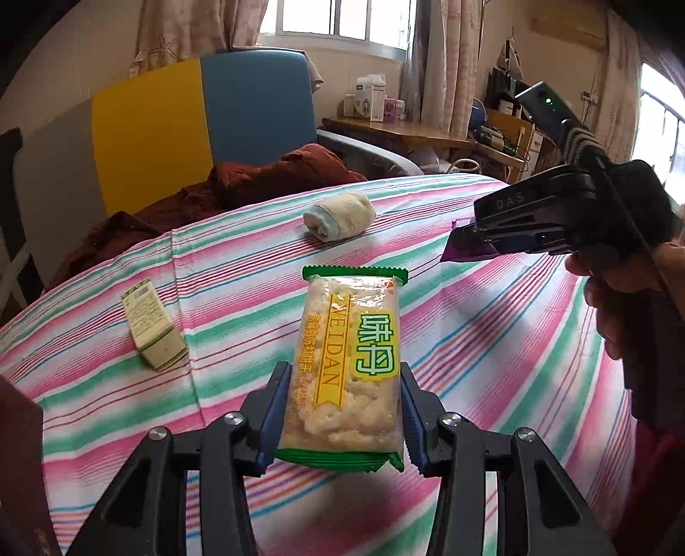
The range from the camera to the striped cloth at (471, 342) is 7.3 inches.
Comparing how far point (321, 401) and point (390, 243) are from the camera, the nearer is point (321, 401).
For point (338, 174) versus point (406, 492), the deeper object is point (338, 174).
